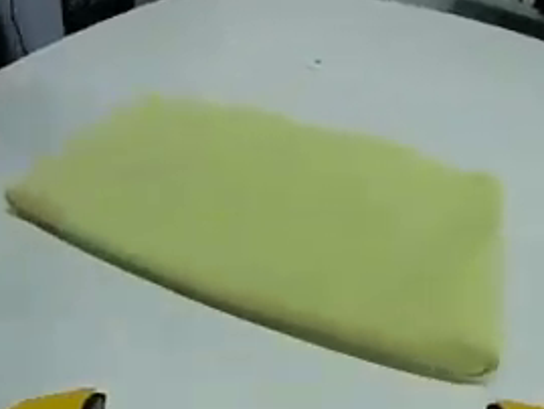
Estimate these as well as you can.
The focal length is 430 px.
depth at the spot at column 114, row 3 = 215.9 centimeters
the spot at column 41, row 278/the spot at column 168, row 171 closer to camera = The spot at column 41, row 278
the spot at column 138, row 239 distance from lens = 27.9 centimeters
depth to the spot at column 21, row 225 = 28.8 centimeters
farther object (the spot at column 180, row 217 | the spot at column 332, row 31) = The spot at column 332, row 31
line length the spot at column 168, row 171 to the spot at column 332, row 31 = 49.5 centimeters
